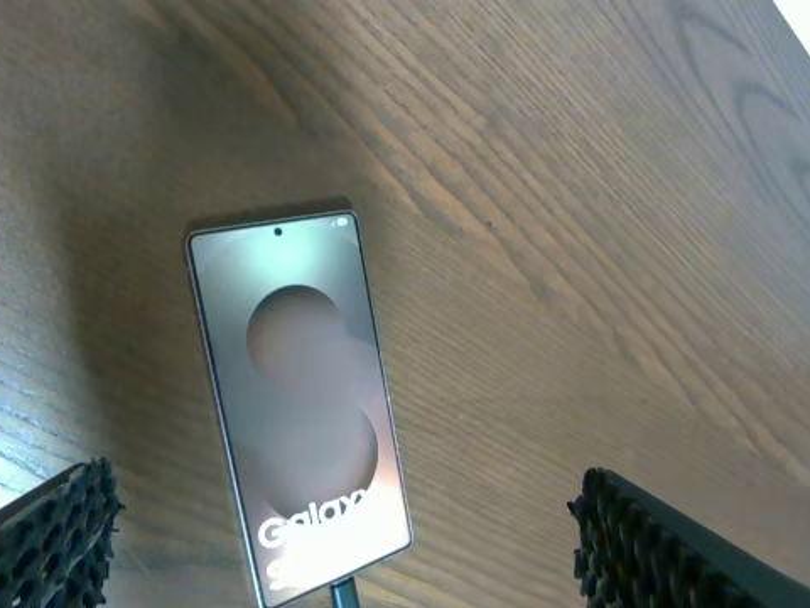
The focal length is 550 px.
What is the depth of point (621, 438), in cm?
35.4
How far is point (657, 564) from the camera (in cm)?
7.2
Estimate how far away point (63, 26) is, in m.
0.202
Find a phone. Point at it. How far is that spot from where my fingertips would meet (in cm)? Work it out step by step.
Where the fingertips would meet: pixel (352, 499), depth: about 9.5 cm
Phone: pixel (280, 286), depth: about 23.0 cm
Ahead = object depth - fingertip depth = 23.0 - 9.5 = 13.5 cm
Right of the fingertips: about -3.1 cm
Down from the fingertips: about -4.2 cm
Total distance = sqrt(ahead^2 + right^2 + down^2) = sqrt(13.5^2 + (-3.1)^2 + (-4.2)^2) = 14.5 cm
